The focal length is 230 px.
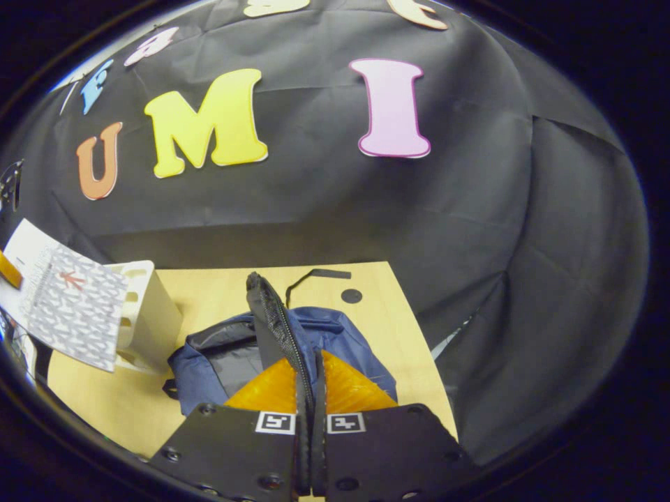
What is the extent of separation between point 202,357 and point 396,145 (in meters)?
0.640

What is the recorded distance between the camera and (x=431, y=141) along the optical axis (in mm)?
449

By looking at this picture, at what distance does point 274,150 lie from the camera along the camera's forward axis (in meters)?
0.481

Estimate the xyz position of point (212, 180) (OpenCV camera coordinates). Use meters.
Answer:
(-0.310, -0.218, 0.517)

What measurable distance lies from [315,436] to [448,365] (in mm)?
1043

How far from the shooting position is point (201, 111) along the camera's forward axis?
1.321ft

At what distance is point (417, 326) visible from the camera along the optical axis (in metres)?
0.490

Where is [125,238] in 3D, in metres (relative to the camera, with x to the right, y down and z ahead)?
(-0.739, -0.077, 0.570)

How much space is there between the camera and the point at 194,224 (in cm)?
57.0

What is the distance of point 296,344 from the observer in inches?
4.70

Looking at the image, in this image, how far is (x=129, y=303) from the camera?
338 millimetres

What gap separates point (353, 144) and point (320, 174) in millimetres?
111

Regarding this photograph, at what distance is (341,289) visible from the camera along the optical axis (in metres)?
0.609

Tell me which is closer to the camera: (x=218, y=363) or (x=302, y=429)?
(x=302, y=429)

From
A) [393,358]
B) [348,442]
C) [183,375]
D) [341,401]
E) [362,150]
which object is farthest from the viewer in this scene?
[362,150]

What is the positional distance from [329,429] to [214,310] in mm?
580

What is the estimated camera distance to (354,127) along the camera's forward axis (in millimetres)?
442

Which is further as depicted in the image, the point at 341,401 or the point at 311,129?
the point at 311,129

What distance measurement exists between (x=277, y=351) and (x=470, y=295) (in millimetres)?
784

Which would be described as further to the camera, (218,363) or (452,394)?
(452,394)

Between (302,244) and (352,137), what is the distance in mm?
349

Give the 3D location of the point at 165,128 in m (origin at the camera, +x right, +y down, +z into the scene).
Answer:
(-0.439, -0.403, 0.412)

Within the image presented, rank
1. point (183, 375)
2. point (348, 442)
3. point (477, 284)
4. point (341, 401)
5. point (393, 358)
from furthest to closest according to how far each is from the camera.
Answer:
point (477, 284) > point (393, 358) > point (183, 375) > point (341, 401) > point (348, 442)
